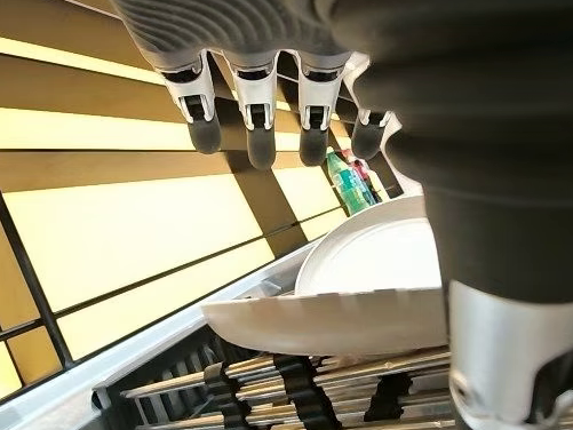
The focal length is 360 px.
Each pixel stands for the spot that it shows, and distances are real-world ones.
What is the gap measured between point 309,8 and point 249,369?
0.226m

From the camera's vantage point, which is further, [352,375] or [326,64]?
[352,375]

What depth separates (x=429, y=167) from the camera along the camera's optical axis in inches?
2.48

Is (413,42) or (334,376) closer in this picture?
(413,42)

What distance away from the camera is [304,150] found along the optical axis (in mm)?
195

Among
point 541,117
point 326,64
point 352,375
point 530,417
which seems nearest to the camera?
point 541,117

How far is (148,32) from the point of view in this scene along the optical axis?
92 mm

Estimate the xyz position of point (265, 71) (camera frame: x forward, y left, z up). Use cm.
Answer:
(14.5, 0.8, 5.8)

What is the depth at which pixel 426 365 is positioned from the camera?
0.188 m

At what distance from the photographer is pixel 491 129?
55mm

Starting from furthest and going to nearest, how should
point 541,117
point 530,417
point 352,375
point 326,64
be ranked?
point 352,375 > point 326,64 > point 530,417 > point 541,117

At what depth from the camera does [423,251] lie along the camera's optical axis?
34.0 cm

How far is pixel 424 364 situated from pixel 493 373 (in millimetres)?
129

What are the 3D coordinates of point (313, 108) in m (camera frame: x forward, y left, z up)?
(0.174, -0.013, 0.051)

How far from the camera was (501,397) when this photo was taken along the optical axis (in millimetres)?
72

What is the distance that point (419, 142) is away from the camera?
0.064m

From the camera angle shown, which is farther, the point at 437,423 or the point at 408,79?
the point at 437,423

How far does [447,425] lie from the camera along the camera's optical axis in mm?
183

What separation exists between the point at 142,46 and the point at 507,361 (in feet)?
0.383

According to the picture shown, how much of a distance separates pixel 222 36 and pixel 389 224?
31.8 centimetres

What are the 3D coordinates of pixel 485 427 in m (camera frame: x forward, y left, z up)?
(0.077, -0.042, -0.045)
